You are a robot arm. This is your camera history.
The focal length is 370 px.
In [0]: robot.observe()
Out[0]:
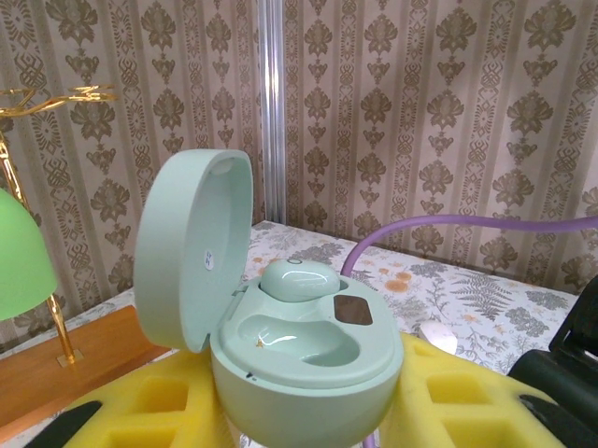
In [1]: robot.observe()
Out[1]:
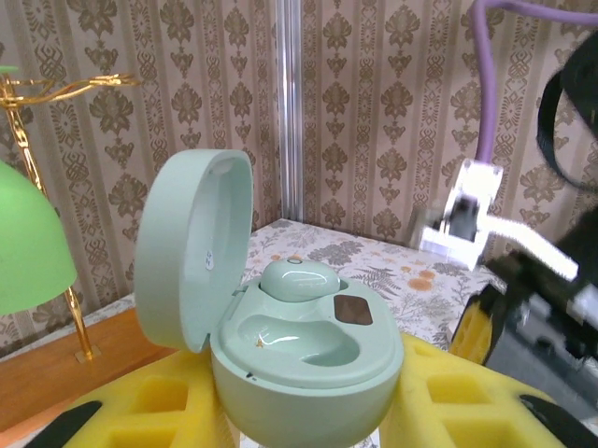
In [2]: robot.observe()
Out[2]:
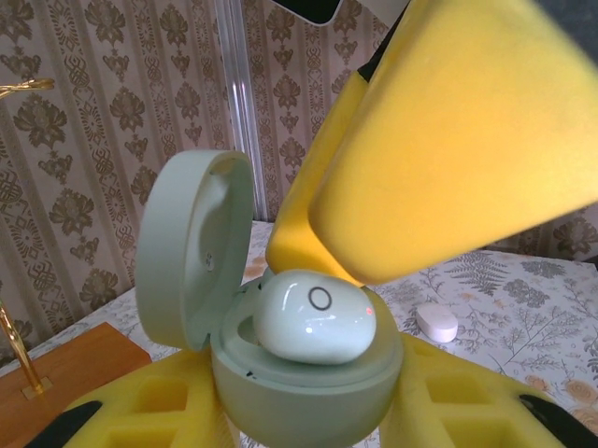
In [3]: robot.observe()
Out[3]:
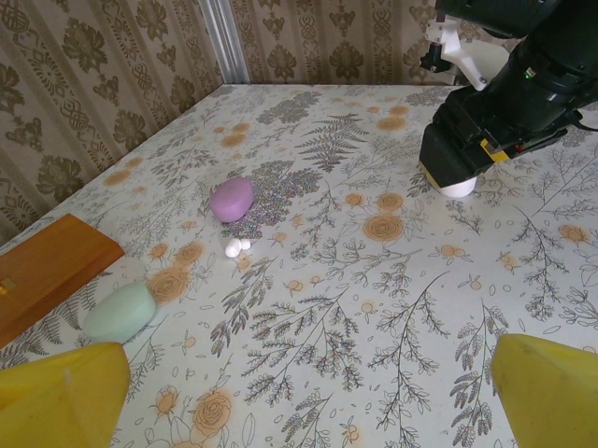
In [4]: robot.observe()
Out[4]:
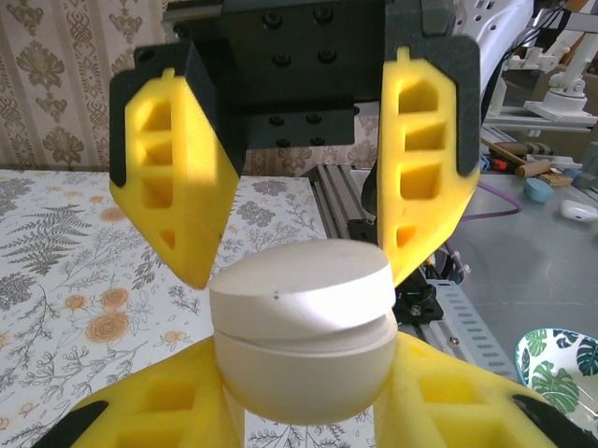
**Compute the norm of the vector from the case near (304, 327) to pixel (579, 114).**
Estimated: 131.4 centimeters.

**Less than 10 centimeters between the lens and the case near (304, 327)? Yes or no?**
Yes.

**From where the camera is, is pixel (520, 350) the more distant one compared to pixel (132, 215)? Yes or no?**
Yes.

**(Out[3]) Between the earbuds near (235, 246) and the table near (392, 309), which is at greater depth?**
My answer is the earbuds.

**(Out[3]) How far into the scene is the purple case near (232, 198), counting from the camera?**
Maybe 40.4 centimeters.

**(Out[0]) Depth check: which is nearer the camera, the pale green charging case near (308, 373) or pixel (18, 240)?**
The pale green charging case near (308, 373) sits closer.

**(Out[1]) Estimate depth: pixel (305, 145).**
That's 90.1 centimeters.

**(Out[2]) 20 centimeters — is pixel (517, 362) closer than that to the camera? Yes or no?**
No.

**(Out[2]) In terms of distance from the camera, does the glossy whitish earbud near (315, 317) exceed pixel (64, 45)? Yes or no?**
No.

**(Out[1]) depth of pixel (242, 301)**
Depth: 8.2 centimeters.

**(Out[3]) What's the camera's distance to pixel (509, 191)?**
It's about 36.8 centimeters away.

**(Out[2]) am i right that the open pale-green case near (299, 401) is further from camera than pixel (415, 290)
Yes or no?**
No.

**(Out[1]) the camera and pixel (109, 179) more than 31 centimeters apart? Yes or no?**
Yes.

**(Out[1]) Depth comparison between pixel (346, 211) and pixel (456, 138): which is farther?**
Pixel (346, 211) is further away.

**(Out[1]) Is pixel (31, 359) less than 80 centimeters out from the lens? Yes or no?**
Yes.

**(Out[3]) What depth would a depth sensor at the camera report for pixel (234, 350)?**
Its depth is about 28.8 centimeters.

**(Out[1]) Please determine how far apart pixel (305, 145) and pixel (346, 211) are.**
roughly 19.3 centimeters

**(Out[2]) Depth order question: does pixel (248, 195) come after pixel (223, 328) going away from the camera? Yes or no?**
Yes.

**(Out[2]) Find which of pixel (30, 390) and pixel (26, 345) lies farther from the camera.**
That's pixel (26, 345).

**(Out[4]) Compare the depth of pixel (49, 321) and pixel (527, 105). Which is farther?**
Pixel (527, 105) lies farther out.

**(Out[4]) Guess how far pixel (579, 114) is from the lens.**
I'd estimate 104.5 centimeters.

